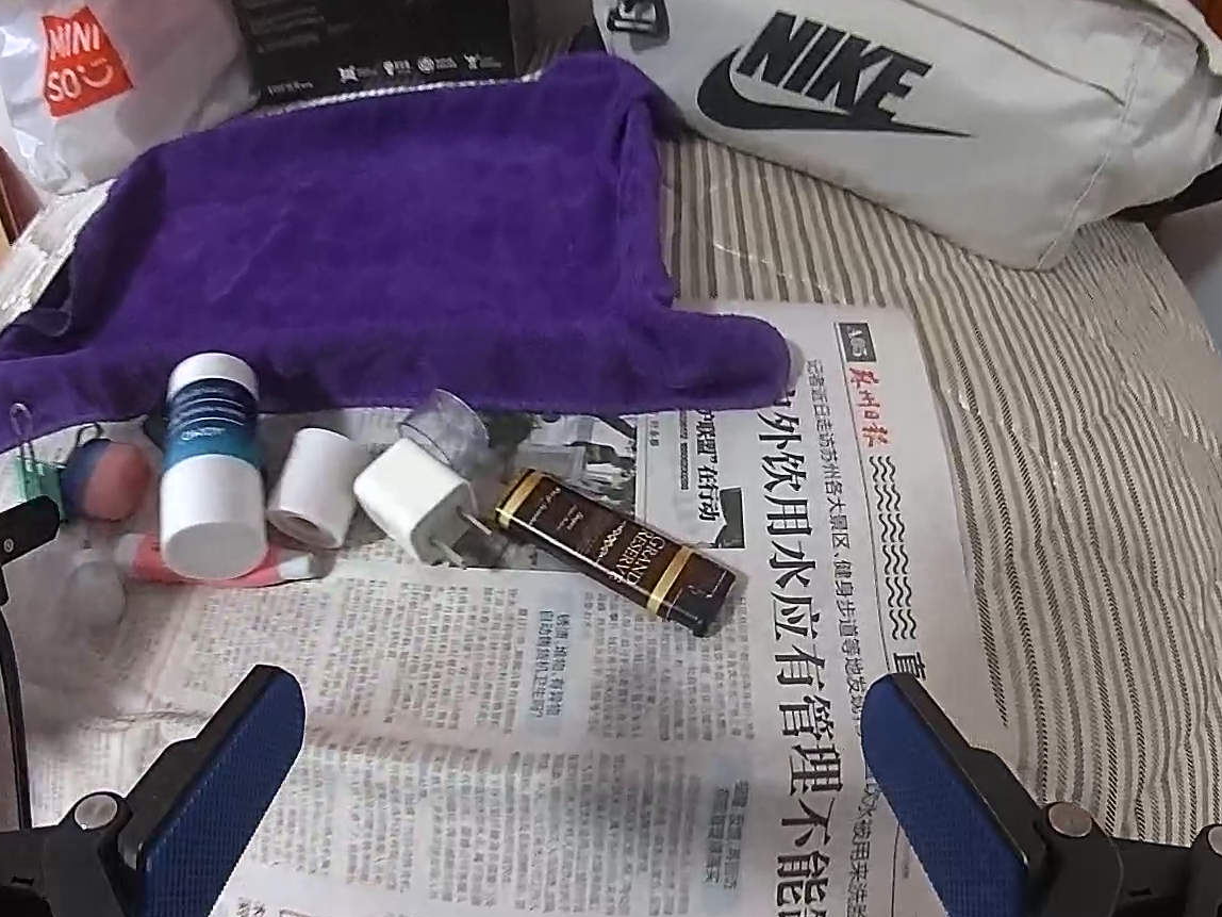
Quick check: the dark gold-trimmed packet wider than 1 centimeter? Yes or no?
Answer: yes
What's the distance from my viewpoint to the grey waist bag?
Answer: approximately 23.8 centimeters
The dark gold-trimmed packet and the newspaper: which one is nearer to the camera?
Answer: the newspaper
Compute the real length of the dark gold-trimmed packet.
Answer: approximately 7.9 centimeters
Next, the distance between the newspaper at pixel x=571, y=825 and the grey waist bag at pixel x=901, y=69.
Answer: approximately 33.7 centimeters
